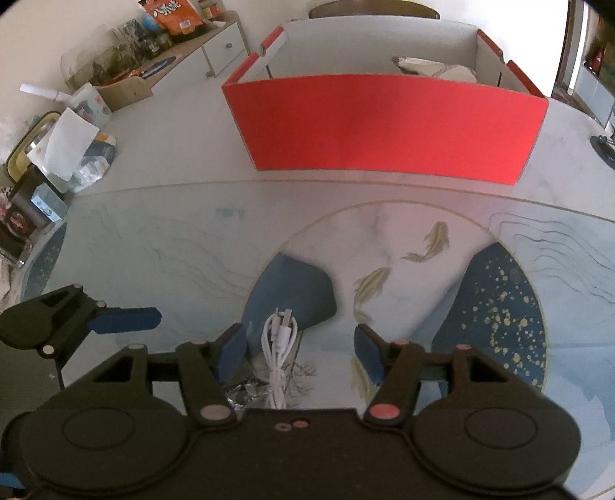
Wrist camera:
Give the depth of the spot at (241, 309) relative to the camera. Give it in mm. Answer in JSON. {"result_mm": 224}
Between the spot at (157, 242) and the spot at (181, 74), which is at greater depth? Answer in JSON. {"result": "spot at (181, 74)"}
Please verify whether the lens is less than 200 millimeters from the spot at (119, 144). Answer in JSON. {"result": false}
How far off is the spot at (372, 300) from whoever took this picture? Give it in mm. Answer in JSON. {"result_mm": 207}
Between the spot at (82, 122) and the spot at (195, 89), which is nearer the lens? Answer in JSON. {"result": "spot at (82, 122)"}
